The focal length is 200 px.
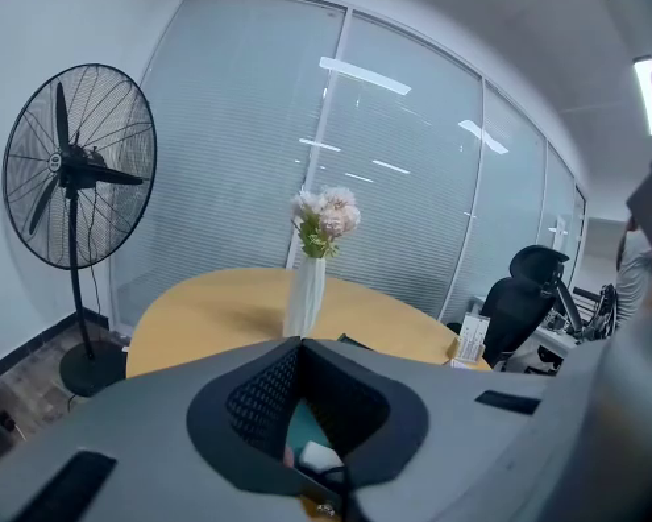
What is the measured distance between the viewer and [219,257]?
3.129 feet

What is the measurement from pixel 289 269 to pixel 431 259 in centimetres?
87.2

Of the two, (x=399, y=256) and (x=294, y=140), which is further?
(x=399, y=256)

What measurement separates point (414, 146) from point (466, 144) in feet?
1.503

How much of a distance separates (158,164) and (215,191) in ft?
1.232

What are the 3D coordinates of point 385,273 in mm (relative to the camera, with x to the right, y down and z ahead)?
(345, 76, 1153)

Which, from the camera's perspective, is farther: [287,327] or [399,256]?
[399,256]

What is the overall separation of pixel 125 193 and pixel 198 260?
0.507 meters

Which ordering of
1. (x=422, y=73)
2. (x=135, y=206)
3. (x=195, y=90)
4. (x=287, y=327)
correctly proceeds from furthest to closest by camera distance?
(x=422, y=73)
(x=195, y=90)
(x=135, y=206)
(x=287, y=327)

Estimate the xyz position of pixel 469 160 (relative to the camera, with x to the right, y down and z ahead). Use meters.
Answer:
(0.981, -0.641, 1.091)

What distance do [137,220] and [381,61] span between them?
4.866ft

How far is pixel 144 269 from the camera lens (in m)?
0.885

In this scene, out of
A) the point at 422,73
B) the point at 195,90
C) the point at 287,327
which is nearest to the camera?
the point at 287,327

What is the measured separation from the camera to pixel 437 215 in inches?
44.60

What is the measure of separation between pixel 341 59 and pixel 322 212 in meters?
1.140

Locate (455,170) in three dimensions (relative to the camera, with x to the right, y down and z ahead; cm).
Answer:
(83.7, -54.9, 108.6)

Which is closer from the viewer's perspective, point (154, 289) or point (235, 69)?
point (235, 69)

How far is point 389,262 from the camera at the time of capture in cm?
114.0

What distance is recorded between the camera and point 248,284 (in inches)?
27.60

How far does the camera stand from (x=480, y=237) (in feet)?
4.116

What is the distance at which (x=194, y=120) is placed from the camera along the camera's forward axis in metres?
0.741

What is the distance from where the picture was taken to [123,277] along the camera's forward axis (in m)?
0.866

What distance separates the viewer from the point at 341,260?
1.080 metres
